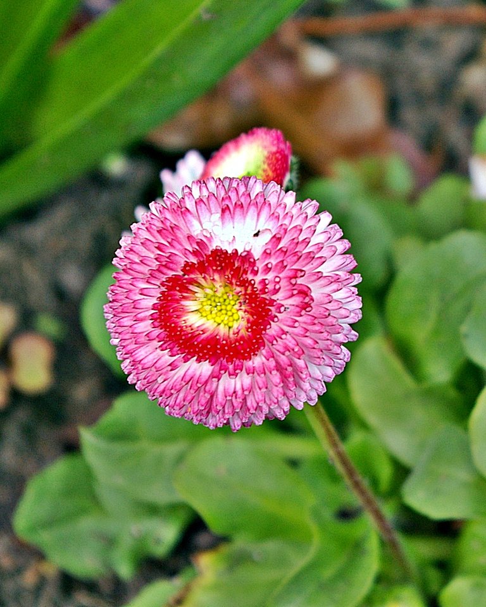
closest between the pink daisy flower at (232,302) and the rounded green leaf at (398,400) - the pink daisy flower
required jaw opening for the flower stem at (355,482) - 0.003 metres
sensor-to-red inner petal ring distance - 0.165 metres
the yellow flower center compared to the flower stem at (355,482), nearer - the yellow flower center
